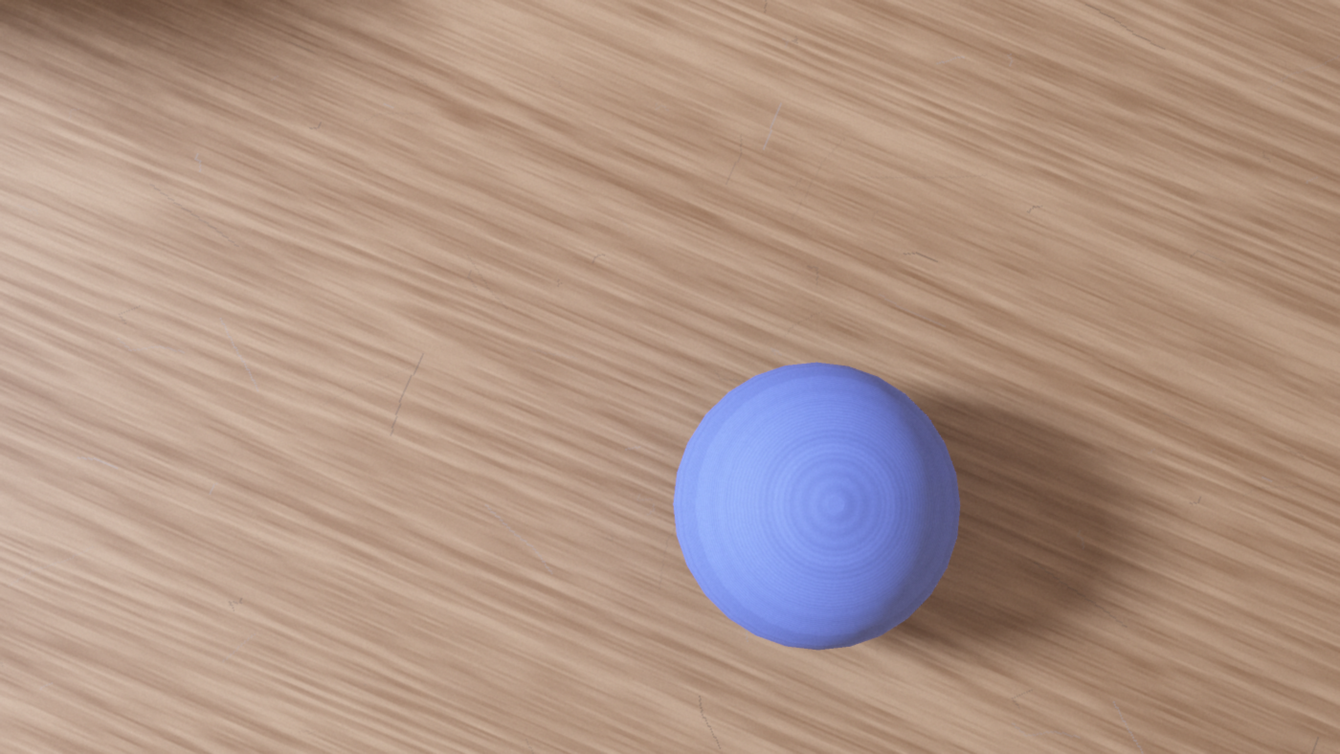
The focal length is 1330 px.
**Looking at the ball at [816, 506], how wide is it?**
4.7 cm

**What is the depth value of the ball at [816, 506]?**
20.6 cm

